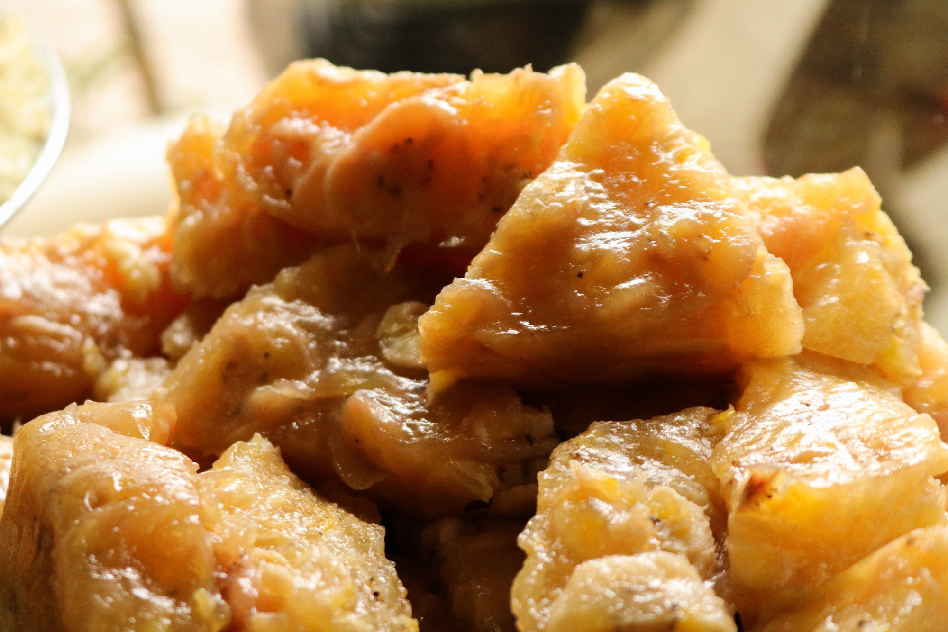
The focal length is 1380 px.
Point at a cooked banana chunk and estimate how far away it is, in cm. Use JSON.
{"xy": [362, 167], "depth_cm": 17.4}
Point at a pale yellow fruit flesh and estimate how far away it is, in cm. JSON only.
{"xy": [350, 390], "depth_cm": 16.7}
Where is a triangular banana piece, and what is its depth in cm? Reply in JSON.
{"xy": [616, 264], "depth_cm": 15.4}
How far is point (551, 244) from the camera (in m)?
0.157
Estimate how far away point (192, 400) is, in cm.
17.1
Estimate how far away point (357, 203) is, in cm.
17.6
